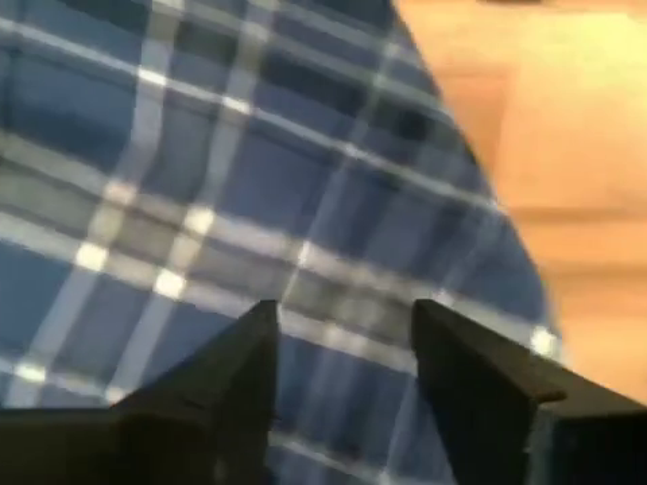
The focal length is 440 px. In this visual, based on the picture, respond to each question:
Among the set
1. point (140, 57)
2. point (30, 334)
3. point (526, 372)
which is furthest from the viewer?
point (30, 334)

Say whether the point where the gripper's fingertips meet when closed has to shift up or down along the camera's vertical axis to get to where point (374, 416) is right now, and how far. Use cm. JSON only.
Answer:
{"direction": "down", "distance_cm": 3.3}

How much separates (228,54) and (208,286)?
58mm

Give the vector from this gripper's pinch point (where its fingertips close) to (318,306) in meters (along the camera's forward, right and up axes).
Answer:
(0.009, -0.008, 0.002)

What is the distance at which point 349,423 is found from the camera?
12.9cm

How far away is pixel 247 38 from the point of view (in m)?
0.10

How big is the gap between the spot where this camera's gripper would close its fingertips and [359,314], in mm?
11

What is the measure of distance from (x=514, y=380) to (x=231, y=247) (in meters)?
0.07

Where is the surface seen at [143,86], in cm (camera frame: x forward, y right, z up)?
(9.9, -4.1, 3.6)

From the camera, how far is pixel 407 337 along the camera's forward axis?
0.12 metres

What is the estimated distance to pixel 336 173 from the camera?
108 millimetres

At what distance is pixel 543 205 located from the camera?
11.1cm

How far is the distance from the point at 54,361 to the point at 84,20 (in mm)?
89

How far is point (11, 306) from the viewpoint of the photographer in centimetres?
11.6

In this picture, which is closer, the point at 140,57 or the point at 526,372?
the point at 526,372

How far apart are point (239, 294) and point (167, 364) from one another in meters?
0.03

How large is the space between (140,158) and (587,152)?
107mm

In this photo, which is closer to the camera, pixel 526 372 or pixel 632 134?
pixel 526 372

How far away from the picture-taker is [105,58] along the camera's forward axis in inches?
3.76

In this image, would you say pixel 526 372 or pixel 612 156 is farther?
pixel 612 156

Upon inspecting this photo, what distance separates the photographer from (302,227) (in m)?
0.11

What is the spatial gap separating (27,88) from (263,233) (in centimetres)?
6.4

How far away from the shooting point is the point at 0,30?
9.3cm

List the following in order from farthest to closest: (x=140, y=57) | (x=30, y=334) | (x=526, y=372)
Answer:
(x=30, y=334) > (x=140, y=57) > (x=526, y=372)

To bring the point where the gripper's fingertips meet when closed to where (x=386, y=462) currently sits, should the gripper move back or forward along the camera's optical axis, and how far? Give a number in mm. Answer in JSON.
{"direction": "forward", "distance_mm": 23}

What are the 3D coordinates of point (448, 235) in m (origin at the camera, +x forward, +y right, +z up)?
(0.113, 0.032, 0.002)

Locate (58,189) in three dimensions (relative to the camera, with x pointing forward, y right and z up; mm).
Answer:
(106, -66, 13)
